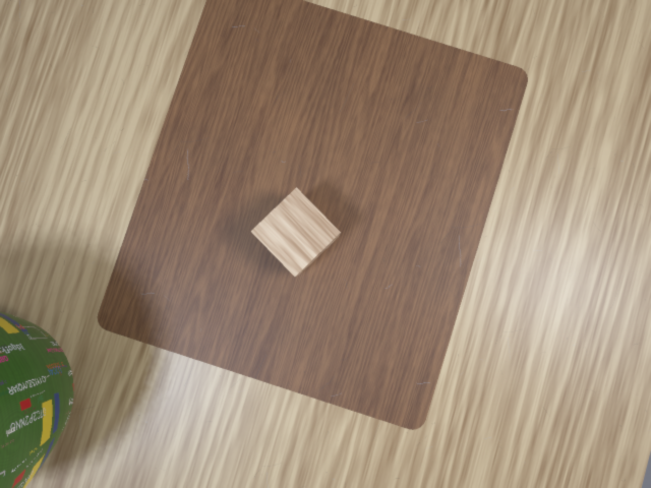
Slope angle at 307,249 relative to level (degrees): 0
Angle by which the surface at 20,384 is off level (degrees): 83
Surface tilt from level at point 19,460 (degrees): 83
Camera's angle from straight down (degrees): 3
